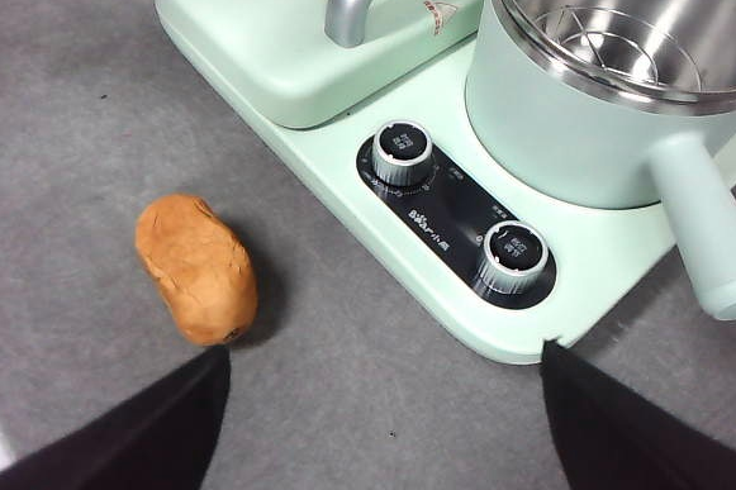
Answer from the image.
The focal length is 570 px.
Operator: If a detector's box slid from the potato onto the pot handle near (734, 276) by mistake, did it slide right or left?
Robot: right
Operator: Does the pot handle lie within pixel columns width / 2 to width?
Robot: yes
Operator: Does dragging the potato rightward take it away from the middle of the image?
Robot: no
